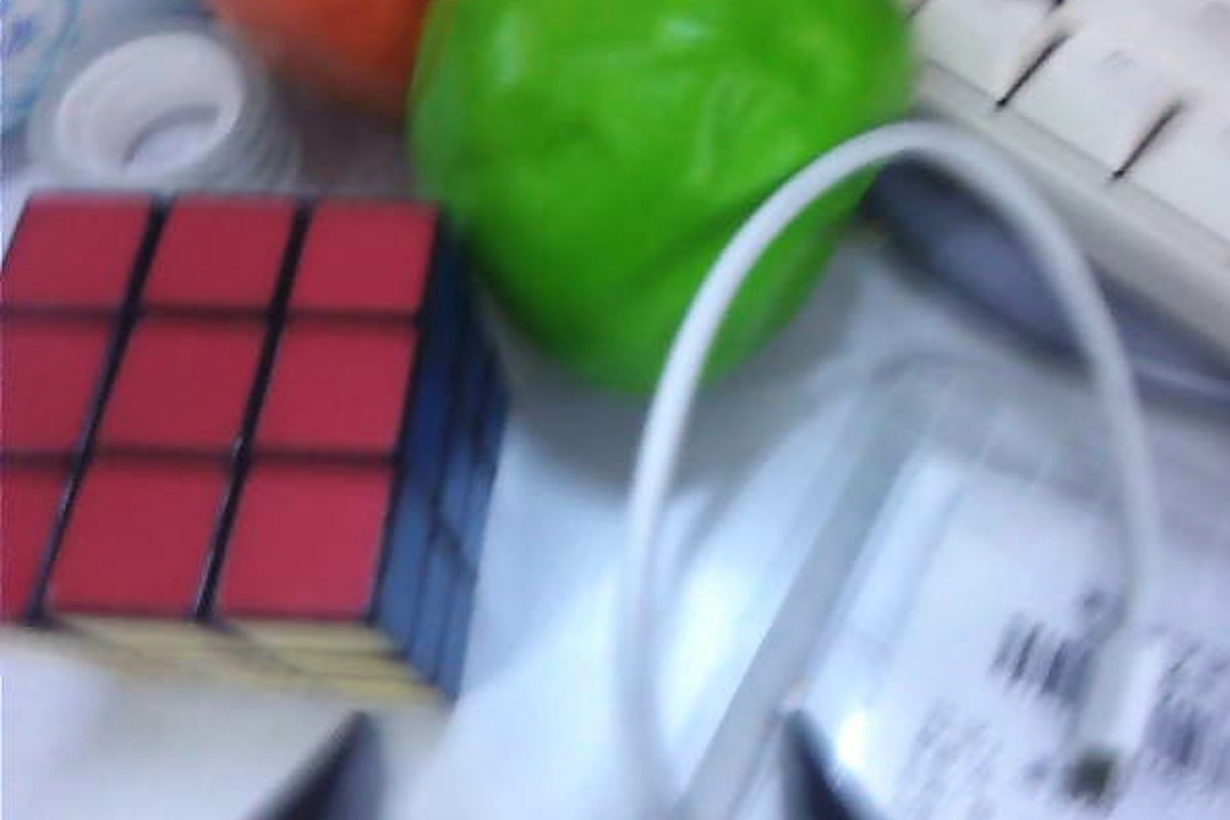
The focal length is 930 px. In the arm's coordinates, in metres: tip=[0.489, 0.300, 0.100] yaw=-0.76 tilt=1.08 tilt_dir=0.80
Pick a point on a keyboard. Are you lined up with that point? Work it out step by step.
Keyboard: pixel (1109, 99)
Going straight down, the gripper lands at: (604, 788)
Gap right in the image ≈ 0.083 m
Gap up in the image ≈ 0.107 m
Image right, in the arm's axes = (cos(yaw), sin(yaw)) = (cos(-0.76), sin(-0.76)) = (0.725, -0.689)
Image up, in the arm's axes = (-sin(yaw), cos(yaw)) = (0.689, 0.725)
Move = gap right * image right + gap up * image up = 0.083 * (0.725, -0.689) + 0.107 * (0.689, 0.725) = (0.134, 0.020) m
Target = tip + move = (0.489, 0.300) + (0.134, 0.020) = (0.623, 0.320) m
Length of the move = sqrt(0.134^2 + 0.020^2) = 0.135 m
Lined up (within 0.02 m)? 0.135 >= 0.02, so no
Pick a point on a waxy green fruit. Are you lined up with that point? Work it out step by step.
Waxy green fruit: pixel (658, 118)
Going straight down, the gripper lands at: (604, 788)
Gap right in the image ≈ 0.005 m
Gap up in the image ≈ 0.070 m
Image right, in the arm's axes = (cos(yaw), sin(yaw)) = (cos(-0.76), sin(-0.76)) = (0.725, -0.689)
Image up, in the arm's axes = (-sin(yaw), cos(yaw)) = (0.689, 0.725)
Move = gap right * image right + gap up * image up = 0.005 * (0.725, -0.689) + 0.070 * (0.689, 0.725) = (0.052, 0.047) m
Target = tip + move = (0.489, 0.300) + (0.052, 0.047) = (0.541, 0.347) m
Length of the move = sqrt(0.052^2 + 0.047^2) = 0.070 m
Lined up (within 0.02 m)? 0.070 >= 0.02, so no
